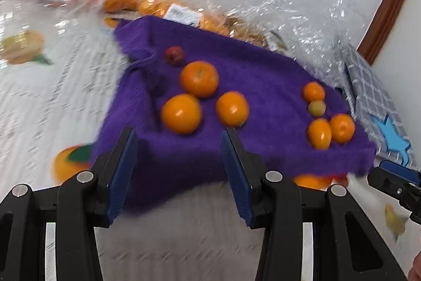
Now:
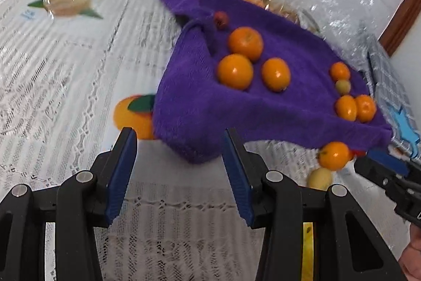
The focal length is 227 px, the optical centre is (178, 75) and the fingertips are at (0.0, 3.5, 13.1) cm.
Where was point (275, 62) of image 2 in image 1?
[230, 97]
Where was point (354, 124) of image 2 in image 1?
[326, 152]
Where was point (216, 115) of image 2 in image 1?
[159, 164]
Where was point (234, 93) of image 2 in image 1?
[175, 141]
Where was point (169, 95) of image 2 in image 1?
[106, 145]
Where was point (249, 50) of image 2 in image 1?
[201, 87]
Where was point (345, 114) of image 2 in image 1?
[318, 140]
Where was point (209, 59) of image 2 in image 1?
[147, 105]
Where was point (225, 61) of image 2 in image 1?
[170, 103]
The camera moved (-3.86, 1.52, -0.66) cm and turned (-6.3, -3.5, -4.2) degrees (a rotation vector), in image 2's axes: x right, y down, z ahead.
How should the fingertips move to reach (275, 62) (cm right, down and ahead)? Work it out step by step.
Match in image 1: (230, 97)
Lens distortion: too large to triangulate
Estimated depth ≈ 22.7 cm
Right of the camera ≈ 10.3 cm
Down from the camera ≈ -1.4 cm
From the fingertips = (right, down, depth) - fingertips = (10.3, -1.4, 22.7) - (0.0, 3.5, 13.1) = (10.3, -4.9, 9.6) cm
Would closing now pinch that exact spot? no
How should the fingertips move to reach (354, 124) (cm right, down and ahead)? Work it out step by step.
Match in image 1: (326, 152)
Lens distortion: too large to triangulate
Estimated depth ≈ 19.1 cm
Right of the camera ≈ 19.3 cm
Down from the camera ≈ 5.4 cm
From the fingertips = (right, down, depth) - fingertips = (19.3, 5.4, 19.1) - (0.0, 3.5, 13.1) = (19.3, 1.9, 6.0) cm
Would closing now pinch that exact spot? no
